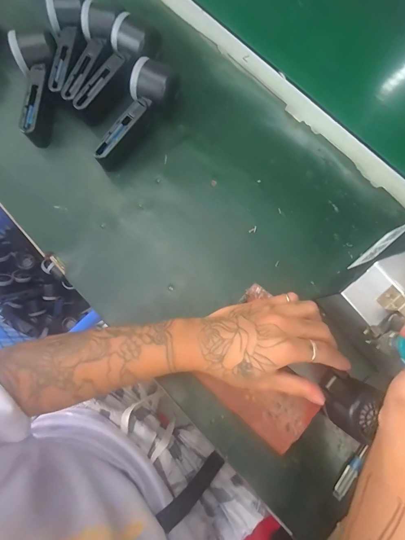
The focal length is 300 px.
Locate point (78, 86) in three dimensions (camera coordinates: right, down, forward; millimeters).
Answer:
(-174, -257, 416)

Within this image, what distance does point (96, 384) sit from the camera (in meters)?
0.299

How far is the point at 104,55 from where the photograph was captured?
42.4cm

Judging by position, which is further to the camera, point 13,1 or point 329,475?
point 13,1

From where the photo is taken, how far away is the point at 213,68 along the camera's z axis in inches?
17.49

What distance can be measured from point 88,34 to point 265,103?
274 mm

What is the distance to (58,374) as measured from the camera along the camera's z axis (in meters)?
0.300

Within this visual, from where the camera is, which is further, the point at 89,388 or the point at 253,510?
the point at 253,510

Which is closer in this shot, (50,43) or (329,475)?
(329,475)

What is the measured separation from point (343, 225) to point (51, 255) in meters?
0.404

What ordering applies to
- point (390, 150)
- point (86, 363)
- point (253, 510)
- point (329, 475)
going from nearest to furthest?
point (86, 363)
point (329, 475)
point (253, 510)
point (390, 150)

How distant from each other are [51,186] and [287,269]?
0.385 meters

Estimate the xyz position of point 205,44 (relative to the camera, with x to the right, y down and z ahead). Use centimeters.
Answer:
(0.5, -34.1, 44.7)

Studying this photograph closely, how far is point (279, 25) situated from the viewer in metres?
1.099

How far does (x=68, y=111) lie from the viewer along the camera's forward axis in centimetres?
42.5

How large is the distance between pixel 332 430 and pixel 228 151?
1.308 ft

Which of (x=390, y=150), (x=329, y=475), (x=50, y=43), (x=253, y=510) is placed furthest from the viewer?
(x=390, y=150)

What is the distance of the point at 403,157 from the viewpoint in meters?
1.059

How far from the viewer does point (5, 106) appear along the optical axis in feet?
1.428

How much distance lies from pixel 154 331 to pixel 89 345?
2.73 inches

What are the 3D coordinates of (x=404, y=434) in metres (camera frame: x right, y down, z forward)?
(0.148, 0.121, 0.216)

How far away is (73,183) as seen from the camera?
0.468m

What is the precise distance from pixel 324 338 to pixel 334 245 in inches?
6.32
